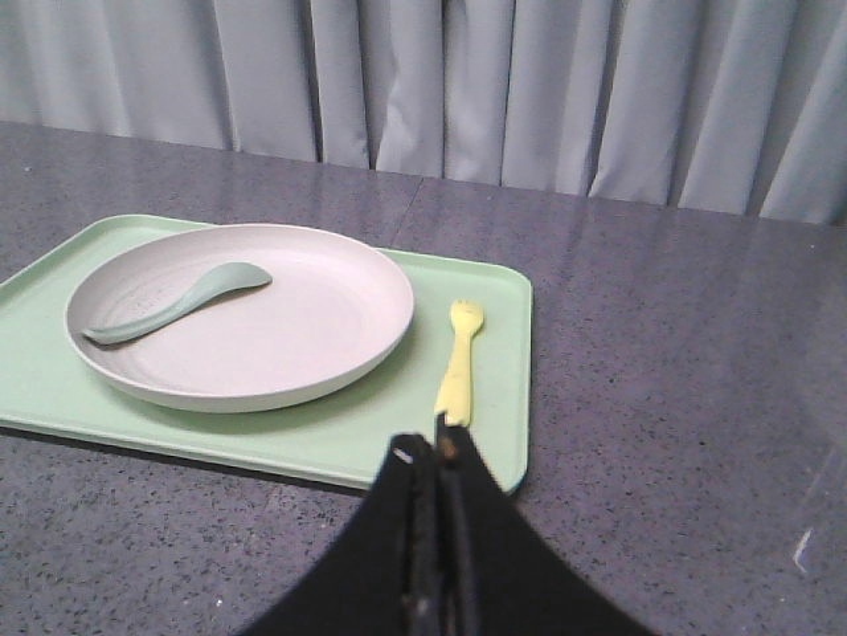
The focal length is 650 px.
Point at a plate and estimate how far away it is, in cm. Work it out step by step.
Position in the image: (286, 343)
Edges: (65, 326), (411, 310)
Span in the image = √((411 - 65)² + (326 - 310)²) = 346 px
Real span ≈ 21.6 cm
Depth = focal length × real span / span in the image = 650 × 21.6 / 346 = 40.6 cm
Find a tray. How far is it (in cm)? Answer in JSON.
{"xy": [331, 440], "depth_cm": 37.1}
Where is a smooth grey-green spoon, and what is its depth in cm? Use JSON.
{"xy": [230, 277], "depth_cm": 48.8}
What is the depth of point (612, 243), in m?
0.652
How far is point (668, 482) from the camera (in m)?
0.366
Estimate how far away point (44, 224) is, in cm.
59.2
